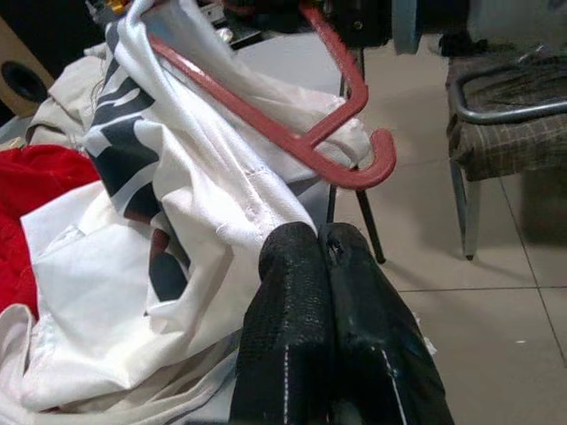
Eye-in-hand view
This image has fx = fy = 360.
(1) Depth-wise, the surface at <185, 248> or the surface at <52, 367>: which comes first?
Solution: the surface at <185, 248>
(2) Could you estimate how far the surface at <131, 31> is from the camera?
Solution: 15.5 cm
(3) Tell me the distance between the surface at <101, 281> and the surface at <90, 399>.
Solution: 6.9 cm
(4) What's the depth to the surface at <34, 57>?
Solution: 83.7 cm
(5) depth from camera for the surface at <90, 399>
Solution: 20.6 cm
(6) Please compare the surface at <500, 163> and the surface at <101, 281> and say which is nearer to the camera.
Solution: the surface at <101, 281>
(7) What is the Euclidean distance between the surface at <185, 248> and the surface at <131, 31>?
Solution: 9.8 cm
